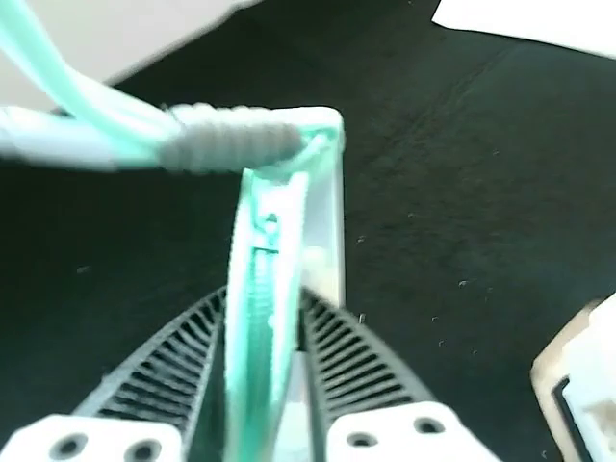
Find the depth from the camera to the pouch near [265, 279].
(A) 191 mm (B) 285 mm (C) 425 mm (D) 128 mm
D
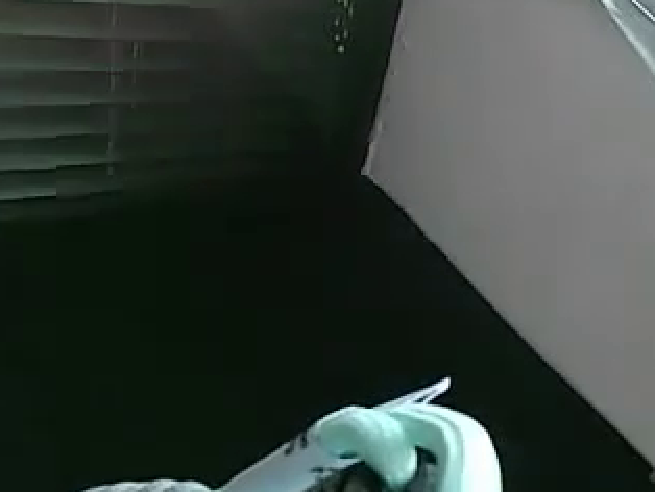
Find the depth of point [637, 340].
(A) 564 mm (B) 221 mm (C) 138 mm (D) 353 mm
A
